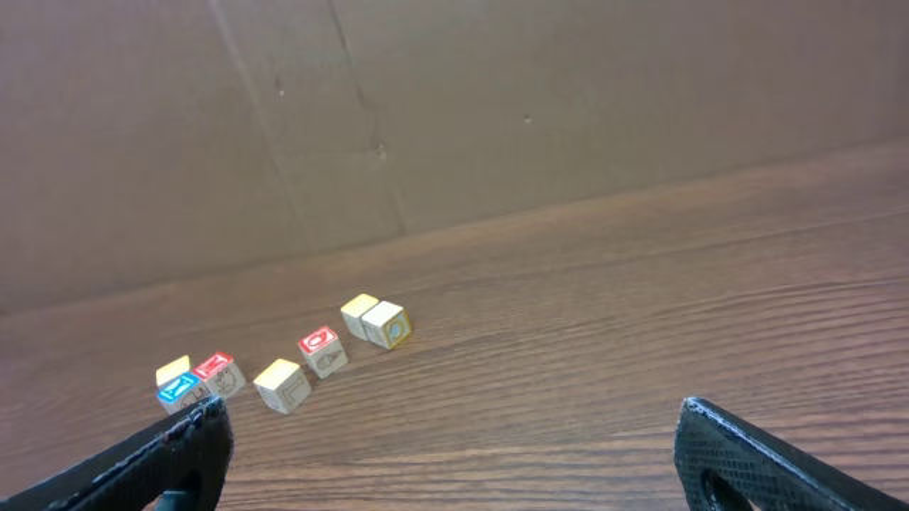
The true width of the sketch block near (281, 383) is 3.8 centimetres.
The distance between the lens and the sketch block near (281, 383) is 38.0 centimetres.
